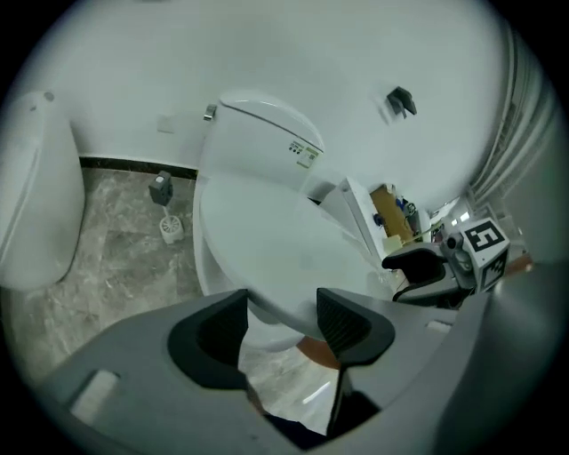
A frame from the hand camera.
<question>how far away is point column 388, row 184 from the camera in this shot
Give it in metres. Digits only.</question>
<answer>1.219</answer>
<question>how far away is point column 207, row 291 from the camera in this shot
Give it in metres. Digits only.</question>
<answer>0.225</answer>
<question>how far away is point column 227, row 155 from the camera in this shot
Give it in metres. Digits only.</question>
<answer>0.353</answer>
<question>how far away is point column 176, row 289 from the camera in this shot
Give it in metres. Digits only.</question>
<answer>0.490</answer>
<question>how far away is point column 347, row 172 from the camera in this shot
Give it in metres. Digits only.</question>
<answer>1.012</answer>
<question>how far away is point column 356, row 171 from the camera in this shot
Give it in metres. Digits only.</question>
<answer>1.005</answer>
